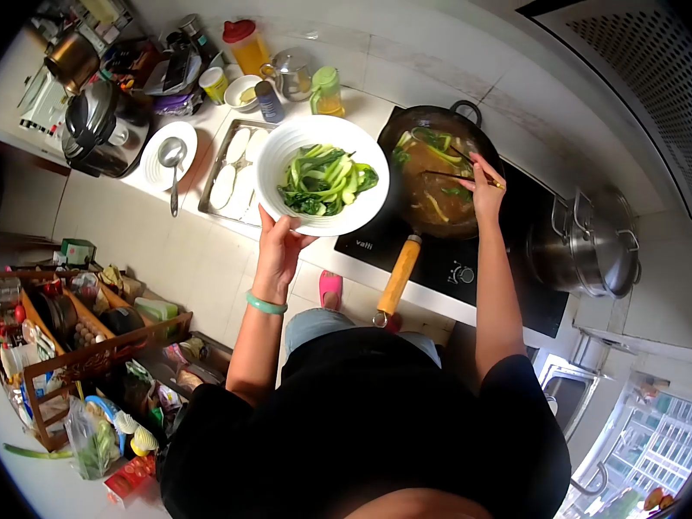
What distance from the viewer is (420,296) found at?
2.087 ft

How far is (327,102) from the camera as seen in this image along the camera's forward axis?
0.59 meters

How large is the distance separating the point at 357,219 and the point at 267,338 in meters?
0.22

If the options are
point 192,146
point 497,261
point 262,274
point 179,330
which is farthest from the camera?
point 179,330

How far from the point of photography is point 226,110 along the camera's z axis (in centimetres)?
65.3

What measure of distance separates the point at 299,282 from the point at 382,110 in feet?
3.35

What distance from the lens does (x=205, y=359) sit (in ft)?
3.96

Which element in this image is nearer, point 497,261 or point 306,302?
point 497,261

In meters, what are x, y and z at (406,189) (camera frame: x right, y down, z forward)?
(0.136, -0.160, 0.578)

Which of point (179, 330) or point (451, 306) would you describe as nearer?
point (451, 306)

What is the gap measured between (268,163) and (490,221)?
0.39 m

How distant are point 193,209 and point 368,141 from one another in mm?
494

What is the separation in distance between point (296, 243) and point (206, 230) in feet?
4.01

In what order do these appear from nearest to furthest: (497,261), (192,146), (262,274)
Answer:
(262,274) → (497,261) → (192,146)

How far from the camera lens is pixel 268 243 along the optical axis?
0.36 meters

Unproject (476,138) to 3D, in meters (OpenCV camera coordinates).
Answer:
(0.319, -0.298, 0.546)

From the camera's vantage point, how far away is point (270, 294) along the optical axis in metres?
0.37

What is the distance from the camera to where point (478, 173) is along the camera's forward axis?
0.44 meters

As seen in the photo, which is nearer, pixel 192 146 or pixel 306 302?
pixel 192 146

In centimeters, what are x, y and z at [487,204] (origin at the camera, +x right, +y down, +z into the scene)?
(25.4, -9.9, 42.3)

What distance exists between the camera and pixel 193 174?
0.64 m

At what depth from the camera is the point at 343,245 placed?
651mm

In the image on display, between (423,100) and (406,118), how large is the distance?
0.20 meters
